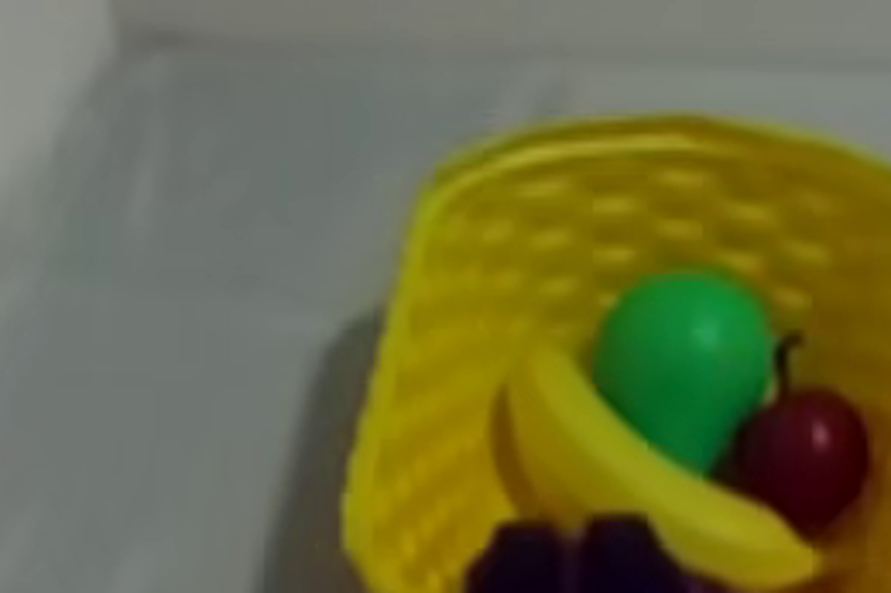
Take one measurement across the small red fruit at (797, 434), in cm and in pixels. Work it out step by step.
Real size: about 4.5 cm
Edge pixels: (757, 414), (868, 469)
Size in the image = sqrt((868 - 757)^2 + (469 - 414)^2) = 124 px
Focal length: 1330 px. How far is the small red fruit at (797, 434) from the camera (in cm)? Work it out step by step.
Distance = focal length * real size / size in the image = 1330 * 4.5 / 124 = 48.3 cm
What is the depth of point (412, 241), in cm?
45.3
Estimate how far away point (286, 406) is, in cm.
53.8
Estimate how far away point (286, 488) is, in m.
0.502
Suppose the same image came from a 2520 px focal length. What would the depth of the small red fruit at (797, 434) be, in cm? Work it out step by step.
Distance = focal length * real size / size in the image = 2520 * 4.5 / 124 = 91.5 cm
